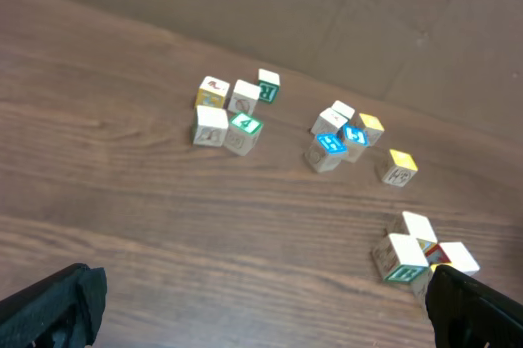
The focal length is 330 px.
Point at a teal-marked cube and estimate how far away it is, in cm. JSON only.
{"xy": [267, 77], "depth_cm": 43.2}
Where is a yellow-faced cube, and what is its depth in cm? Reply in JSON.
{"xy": [214, 87], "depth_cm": 37.0}
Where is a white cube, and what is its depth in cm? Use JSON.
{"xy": [211, 118], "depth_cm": 32.7}
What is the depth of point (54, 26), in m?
0.410
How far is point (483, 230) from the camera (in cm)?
39.5
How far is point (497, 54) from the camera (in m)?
0.535
